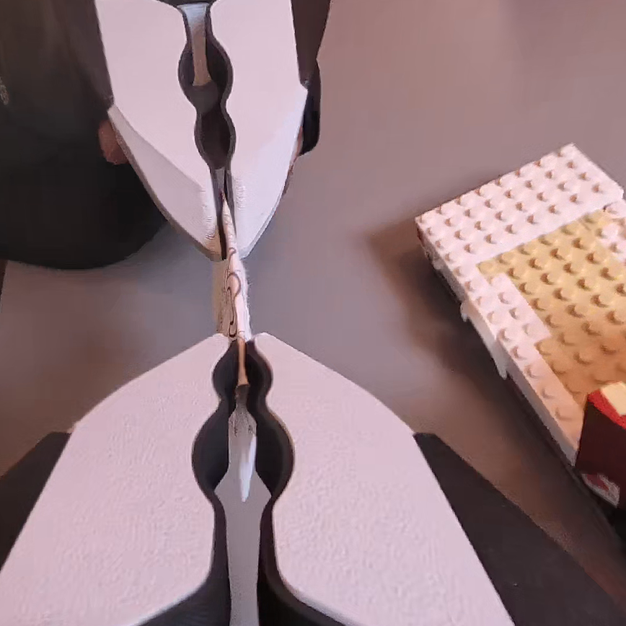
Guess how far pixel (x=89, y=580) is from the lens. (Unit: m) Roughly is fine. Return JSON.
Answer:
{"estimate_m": 0.07}
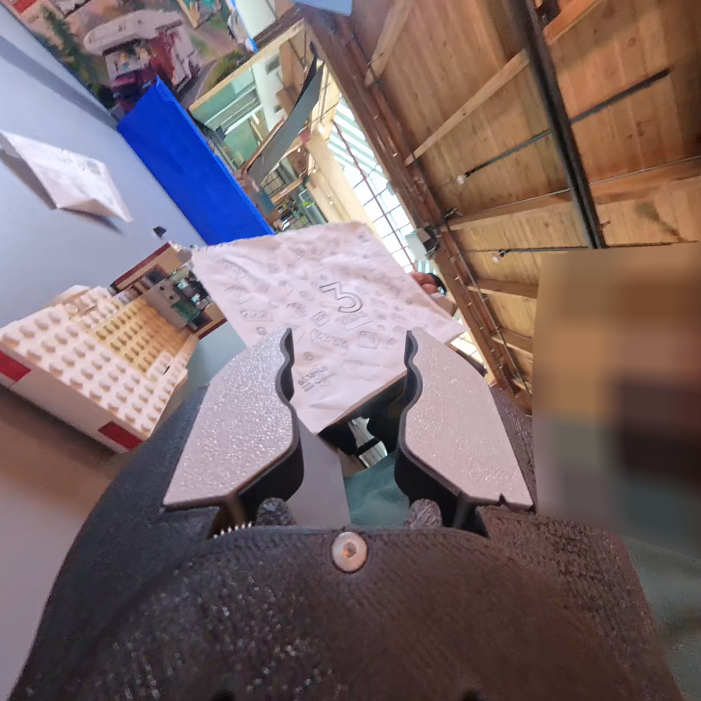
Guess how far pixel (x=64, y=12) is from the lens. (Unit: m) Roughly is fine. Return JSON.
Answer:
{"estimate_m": 0.39}
